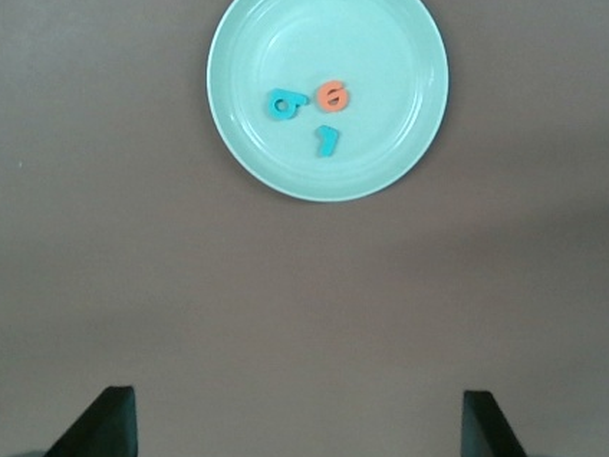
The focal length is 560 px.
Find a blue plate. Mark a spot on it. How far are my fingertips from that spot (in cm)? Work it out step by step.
Where the fingertips would meet: pixel (304, 403), depth ≈ 16.4 cm
Blue plate: pixel (319, 19), depth ≈ 46.4 cm
Forward = object depth − fingertip depth = 46.4 − 16.4 = 30.0 cm
Right of the fingertips ≈ -0.7 cm
Down from the fingertips ≈ -21.1 cm
Straight-line distance = √(forward² + right² + down²) = √(30.0² + (-0.7)² + (-21.1)²) = 36.7 cm
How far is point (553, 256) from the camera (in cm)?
52.7
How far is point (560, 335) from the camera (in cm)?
54.8
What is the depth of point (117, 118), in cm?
48.4
